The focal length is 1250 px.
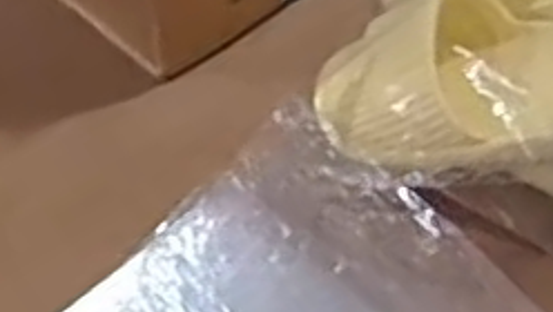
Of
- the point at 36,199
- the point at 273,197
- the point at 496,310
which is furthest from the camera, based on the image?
the point at 36,199

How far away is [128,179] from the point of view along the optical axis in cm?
79.4

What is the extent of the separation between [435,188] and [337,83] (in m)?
0.104

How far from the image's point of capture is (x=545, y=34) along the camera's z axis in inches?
27.83

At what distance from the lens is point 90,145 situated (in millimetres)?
806

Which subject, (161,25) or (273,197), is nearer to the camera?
(273,197)

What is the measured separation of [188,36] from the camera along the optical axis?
2.651ft

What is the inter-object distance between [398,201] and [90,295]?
17.5 cm

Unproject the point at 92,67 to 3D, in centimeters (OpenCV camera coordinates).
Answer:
(-12.2, -5.9, 83.6)

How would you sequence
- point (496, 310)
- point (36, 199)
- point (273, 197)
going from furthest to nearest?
point (36, 199), point (273, 197), point (496, 310)

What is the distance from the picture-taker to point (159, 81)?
0.824m

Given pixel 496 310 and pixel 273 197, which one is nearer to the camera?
pixel 496 310

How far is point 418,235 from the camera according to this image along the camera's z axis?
66.0 centimetres

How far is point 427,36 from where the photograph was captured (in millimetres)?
693

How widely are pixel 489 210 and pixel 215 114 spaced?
0.699 feet

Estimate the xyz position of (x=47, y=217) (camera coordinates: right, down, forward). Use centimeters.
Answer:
(-13.9, 3.7, 77.1)

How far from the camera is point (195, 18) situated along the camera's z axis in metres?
0.798

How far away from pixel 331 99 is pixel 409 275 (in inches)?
5.29

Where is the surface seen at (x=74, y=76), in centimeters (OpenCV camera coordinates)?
(-13.4, -5.3, 83.8)

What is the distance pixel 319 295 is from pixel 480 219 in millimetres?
99

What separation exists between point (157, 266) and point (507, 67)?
232 millimetres

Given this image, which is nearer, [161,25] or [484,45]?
[484,45]

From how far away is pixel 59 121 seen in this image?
81.9cm
